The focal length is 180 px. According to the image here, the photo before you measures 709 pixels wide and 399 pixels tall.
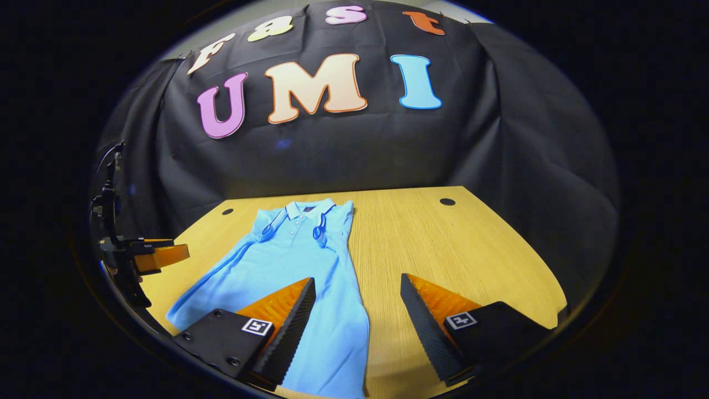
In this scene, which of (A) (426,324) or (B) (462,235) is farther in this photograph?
(B) (462,235)

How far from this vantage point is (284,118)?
527 millimetres

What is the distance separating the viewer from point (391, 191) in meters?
0.643

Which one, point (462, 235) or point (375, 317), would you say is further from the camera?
point (462, 235)

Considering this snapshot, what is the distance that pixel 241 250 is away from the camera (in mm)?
364

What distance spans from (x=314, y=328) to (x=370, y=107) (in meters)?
0.689

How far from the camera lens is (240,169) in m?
0.602

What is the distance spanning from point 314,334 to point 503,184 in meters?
1.006

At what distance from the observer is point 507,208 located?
720 millimetres

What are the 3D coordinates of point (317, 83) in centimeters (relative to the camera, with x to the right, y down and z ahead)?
(-13.3, -47.6, 47.4)

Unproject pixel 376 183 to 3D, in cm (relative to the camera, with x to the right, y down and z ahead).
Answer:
(8.4, -8.8, 67.7)

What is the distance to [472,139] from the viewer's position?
0.589 m

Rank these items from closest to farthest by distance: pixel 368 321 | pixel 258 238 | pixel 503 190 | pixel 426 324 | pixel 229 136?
1. pixel 426 324
2. pixel 368 321
3. pixel 258 238
4. pixel 229 136
5. pixel 503 190

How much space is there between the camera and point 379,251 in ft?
1.170

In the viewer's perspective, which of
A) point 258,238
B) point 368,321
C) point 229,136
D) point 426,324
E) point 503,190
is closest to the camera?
point 426,324

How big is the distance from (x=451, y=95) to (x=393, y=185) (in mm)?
503

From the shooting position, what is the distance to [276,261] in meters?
0.347

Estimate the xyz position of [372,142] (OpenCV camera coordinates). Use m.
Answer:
(0.062, -0.248, 0.593)

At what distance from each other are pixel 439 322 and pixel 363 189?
63.6 cm

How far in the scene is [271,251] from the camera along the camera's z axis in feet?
1.237

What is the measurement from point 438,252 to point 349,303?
0.699 ft

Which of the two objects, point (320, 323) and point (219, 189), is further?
point (219, 189)

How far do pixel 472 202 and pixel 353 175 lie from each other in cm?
44.5
